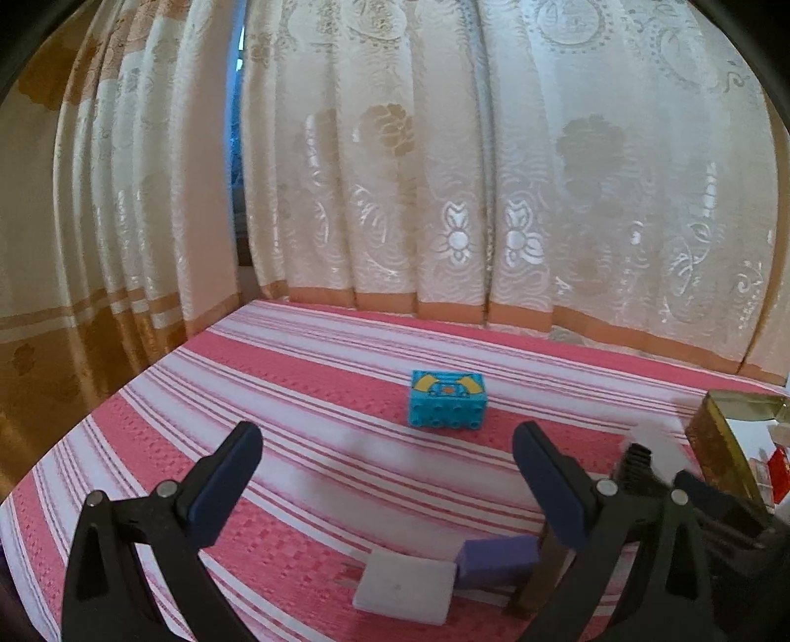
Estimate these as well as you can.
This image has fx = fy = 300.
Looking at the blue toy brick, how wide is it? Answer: 0.064 meters
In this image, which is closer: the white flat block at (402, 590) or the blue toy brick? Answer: the white flat block
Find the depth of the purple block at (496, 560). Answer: 0.109 meters
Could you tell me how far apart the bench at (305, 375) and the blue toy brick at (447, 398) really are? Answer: 0.155 meters
